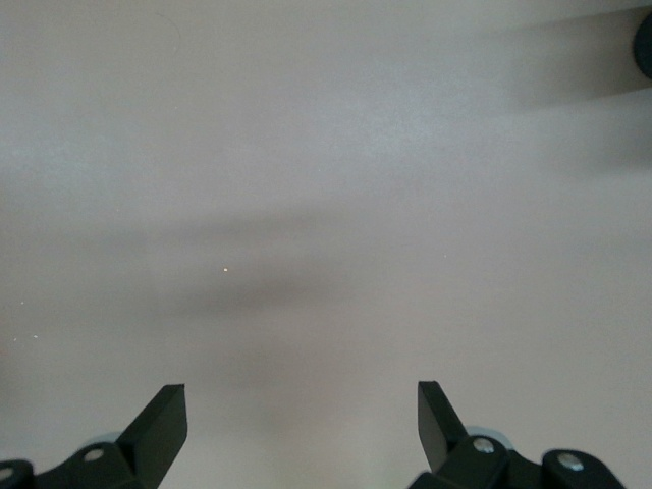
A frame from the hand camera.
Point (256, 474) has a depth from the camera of 63.4 centimeters.
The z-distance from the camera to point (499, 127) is 51.8 centimeters.
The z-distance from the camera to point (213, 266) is 56.8 centimeters.
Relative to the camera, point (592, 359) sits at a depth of 57.9 centimeters.
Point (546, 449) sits 61.1 centimeters from the camera.
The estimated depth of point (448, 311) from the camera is 57.1 centimeters.
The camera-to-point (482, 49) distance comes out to 50.0 centimeters.
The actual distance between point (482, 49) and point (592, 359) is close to 46.9 centimeters.
